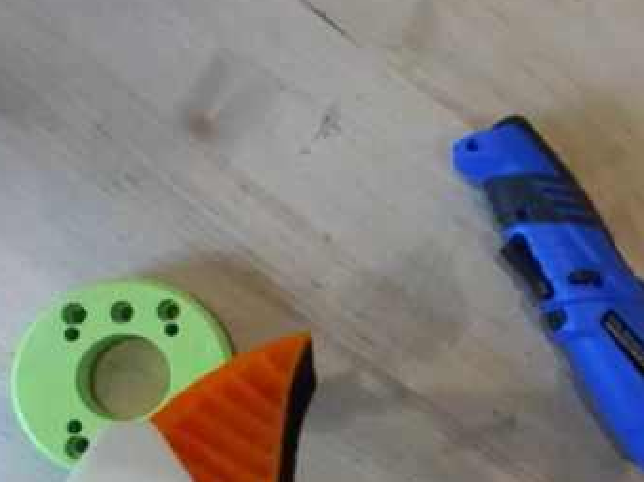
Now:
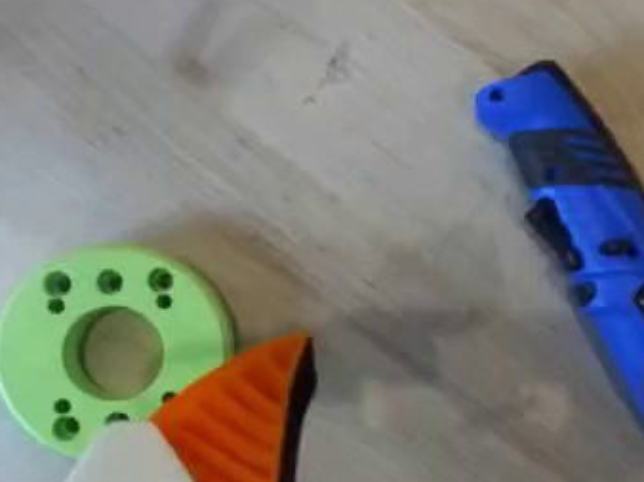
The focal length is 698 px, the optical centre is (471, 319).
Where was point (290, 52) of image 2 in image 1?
[288, 110]
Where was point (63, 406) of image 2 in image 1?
[75, 427]
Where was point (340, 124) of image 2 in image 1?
[332, 172]
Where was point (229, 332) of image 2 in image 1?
[230, 358]
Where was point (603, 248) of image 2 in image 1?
[571, 278]
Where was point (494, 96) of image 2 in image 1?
[470, 146]
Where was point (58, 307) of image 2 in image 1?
[73, 335]
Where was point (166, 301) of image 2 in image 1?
[174, 330]
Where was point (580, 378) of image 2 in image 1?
[554, 400]
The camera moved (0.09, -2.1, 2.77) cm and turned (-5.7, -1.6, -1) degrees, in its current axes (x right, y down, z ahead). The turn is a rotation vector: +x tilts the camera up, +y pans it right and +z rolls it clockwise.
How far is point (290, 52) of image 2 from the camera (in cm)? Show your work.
In image 1: (288, 110)
Lens distortion: small
Without the rotation = (288, 110) rotated by (5.7, 1.6, 1) degrees = (307, 30)
Parallax in y = 30 - 52 = -22 px
Pixels from centre = 30 - 319 = -289 px
Depth = (focal length * move down - pixels from centre * move ahead) / parallax = (698 * (-2.1) - (-289) * 2.77) / (-22) = (-1465.8 - (-800.53)) / (-22) = -665.27 / (-22) = 30.2 cm
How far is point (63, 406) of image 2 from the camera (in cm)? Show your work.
In image 1: (75, 427)
Lens distortion: small
Without the rotation = (75, 427) rotated by (5.7, 1.6, 1) degrees = (103, 349)
Parallax in y = 349 - 406 = -57 px
Pixels from centre = 349 - 319 = 30 px
Depth = (focal length * move down - pixels from centre * move ahead) / parallax = (698 * (-2.1) - 30 * 2.77) / (-57) = (-1465.8 - 83.1) / (-57) = -1548.9 / (-57) = 27.2 cm
